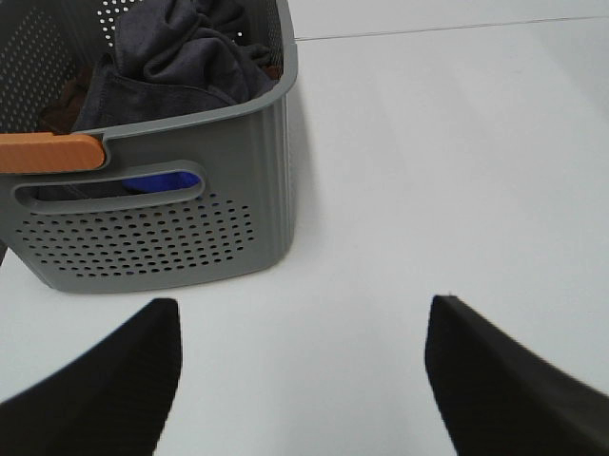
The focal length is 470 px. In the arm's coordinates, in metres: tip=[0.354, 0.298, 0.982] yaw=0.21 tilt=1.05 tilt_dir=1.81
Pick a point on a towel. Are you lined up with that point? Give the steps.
Towel: at (182, 57)
Spot straight below the gripper: below the picture
Gap right in the picture ≈ -0.126 m
Gap up in the picture ≈ 0.370 m
Picture right, in the arm's axes = (cos(yaw), sin(yaw)) = (cos(0.21), sin(0.21)) = (0.978, 0.208)
Picture up, in the arm's axes = (-sin(yaw), cos(yaw)) = (-0.208, 0.978)
Move = gap right × picture right + gap up × picture up = -0.126 × (0.978, 0.208) + 0.370 × (-0.208, 0.978) = (-0.200, 0.336) m
Goal = tip + move = (0.354, 0.298) + (-0.200, 0.336) = (0.154, 0.634) m
Distance to move = √((-0.200)² + 0.336²) = 0.391 m
Lined up (within 0.02 m)? 0.391 ≥ 0.02, so no
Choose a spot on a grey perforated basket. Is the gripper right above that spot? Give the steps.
Grey perforated basket: at (153, 238)
Spot straight below the gripper: below the picture
Gap right in the picture ≈ -0.119 m
Gap up in the picture ≈ 0.157 m
Picture right, in the arm's axes = (cos(yaw), sin(yaw)) = (cos(0.21), sin(0.21)) = (0.978, 0.208)
Picture up, in the arm's axes = (-sin(yaw), cos(yaw)) = (-0.208, 0.978)
Move = gap right × picture right + gap up × picture up = -0.119 × (0.978, 0.208) + 0.157 × (-0.208, 0.978) = (-0.149, 0.129) m
Goal = tip + move = (0.354, 0.298) + (-0.149, 0.129) = (0.205, 0.427) m
Distance to move = √((-0.149)² + 0.129²) = 0.197 m
Lined up (within 0.02 m)? 0.197 ≥ 0.02, so no
